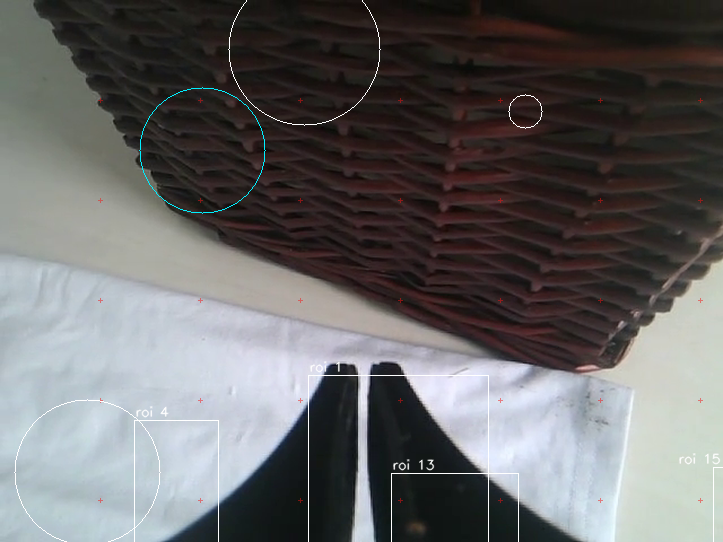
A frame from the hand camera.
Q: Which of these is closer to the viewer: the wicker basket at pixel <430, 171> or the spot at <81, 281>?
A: The wicker basket at pixel <430, 171>.
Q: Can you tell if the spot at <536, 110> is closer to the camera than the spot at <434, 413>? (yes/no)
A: Yes.
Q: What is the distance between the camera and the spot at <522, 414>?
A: 11.3 inches.
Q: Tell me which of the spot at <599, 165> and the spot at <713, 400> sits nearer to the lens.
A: The spot at <599, 165>.
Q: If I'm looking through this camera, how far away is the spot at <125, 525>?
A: 10.6 inches.
